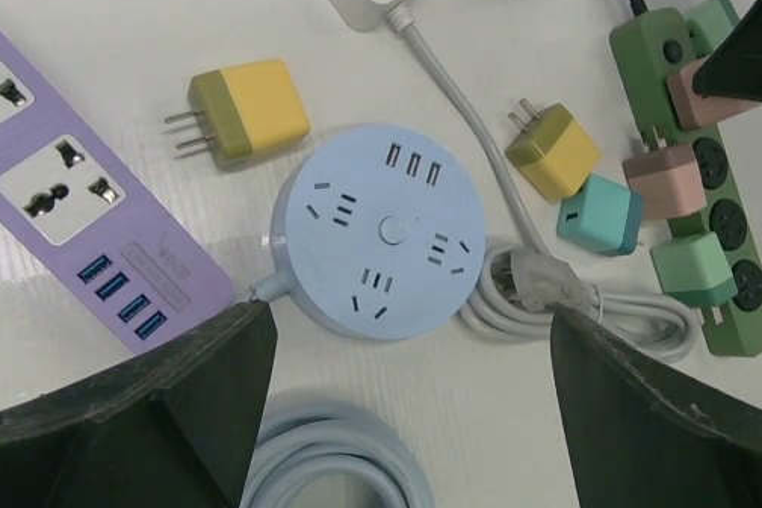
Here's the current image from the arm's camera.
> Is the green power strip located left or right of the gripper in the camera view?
right
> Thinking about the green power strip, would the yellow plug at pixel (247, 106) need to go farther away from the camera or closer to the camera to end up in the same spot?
farther
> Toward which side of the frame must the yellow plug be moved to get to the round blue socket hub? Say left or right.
right
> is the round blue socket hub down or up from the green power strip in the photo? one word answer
down
